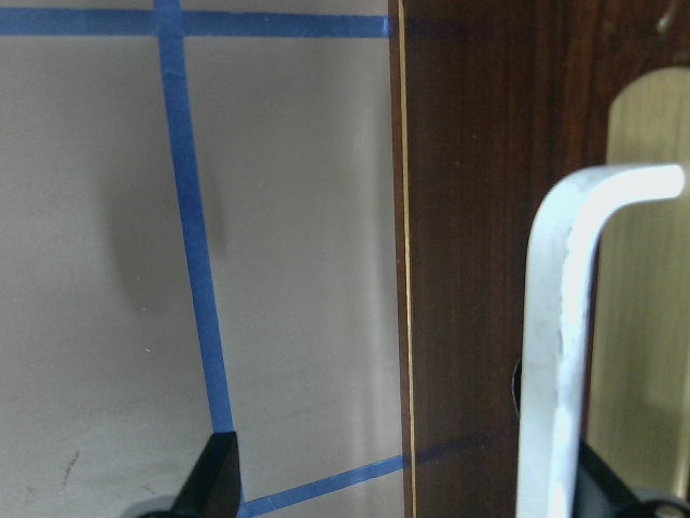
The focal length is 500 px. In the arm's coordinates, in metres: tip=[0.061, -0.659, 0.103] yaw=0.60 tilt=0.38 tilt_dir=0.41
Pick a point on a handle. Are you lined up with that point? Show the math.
Handle: at (555, 323)
Spot straight below the gripper: (296, 337)
Error right in the picture ≈ 0.024 m
Error up in the picture ≈ 0.048 m
Picture right, in the arm's axes = (cos(yaw), sin(yaw)) = (cos(0.60), sin(0.60)) = (0.825, 0.565)
Picture up, in the arm's axes = (-sin(yaw), cos(yaw)) = (-0.565, 0.825)
Move = error right · picture right + error up · picture up = 0.024 · (0.825, 0.565) + 0.048 · (-0.565, 0.825) = (-0.007, 0.053) m
Goal = tip + move = (0.061, -0.659) + (-0.007, 0.053) = (0.054, -0.606) m
Length of the move = √((-0.007)² + 0.053²) = 0.053 m
Lined up (within 0.02 m)? 0.053 ≥ 0.02, so no
